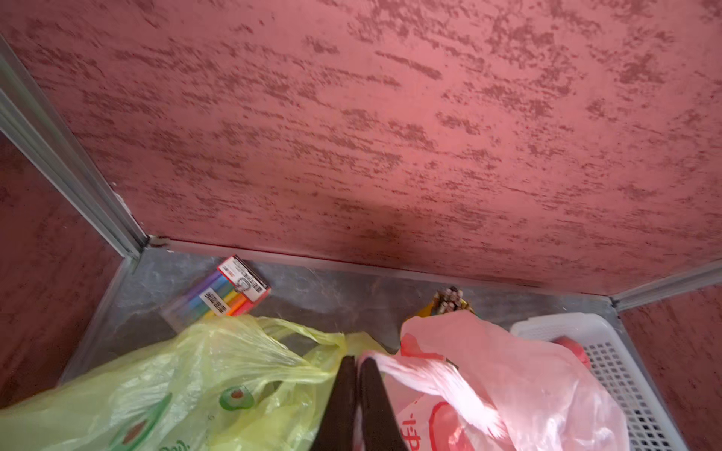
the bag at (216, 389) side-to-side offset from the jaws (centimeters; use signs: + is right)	-18
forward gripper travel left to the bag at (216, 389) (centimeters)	14
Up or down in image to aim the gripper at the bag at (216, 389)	down
